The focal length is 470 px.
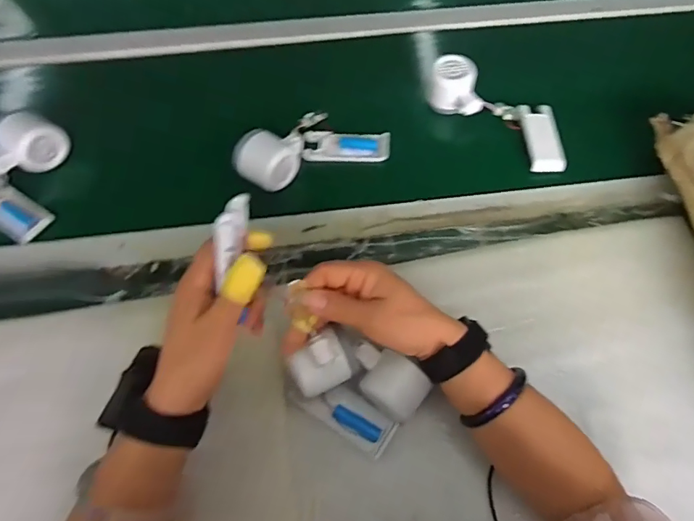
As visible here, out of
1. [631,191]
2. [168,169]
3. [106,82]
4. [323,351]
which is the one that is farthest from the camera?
[168,169]

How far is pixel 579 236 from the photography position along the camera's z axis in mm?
503

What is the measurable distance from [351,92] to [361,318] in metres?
0.56

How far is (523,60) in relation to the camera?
75.5cm

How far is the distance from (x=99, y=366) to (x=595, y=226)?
548 millimetres

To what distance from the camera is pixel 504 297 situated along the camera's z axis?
49.1cm

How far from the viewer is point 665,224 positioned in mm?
501

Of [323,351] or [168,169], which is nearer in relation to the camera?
[323,351]

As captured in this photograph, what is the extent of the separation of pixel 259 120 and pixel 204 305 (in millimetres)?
494

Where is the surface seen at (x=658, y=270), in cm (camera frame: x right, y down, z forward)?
(33.4, 1.1, 46.3)

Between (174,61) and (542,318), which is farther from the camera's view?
(174,61)

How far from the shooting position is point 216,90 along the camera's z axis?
2.353ft

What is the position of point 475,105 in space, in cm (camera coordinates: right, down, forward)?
(16.8, -20.0, 58.8)

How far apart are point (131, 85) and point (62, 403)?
0.39 m

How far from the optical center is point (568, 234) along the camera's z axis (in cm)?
51.0

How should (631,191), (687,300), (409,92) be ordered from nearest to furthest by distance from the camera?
(687,300)
(631,191)
(409,92)

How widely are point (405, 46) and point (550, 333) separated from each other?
547mm

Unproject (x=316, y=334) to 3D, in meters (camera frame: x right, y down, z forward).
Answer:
(-0.023, 0.060, 0.388)

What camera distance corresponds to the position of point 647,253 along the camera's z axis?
0.48m

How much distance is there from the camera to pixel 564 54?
0.73 metres

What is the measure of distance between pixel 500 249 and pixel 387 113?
413mm

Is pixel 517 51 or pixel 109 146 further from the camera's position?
pixel 517 51

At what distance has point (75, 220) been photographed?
25.47 inches
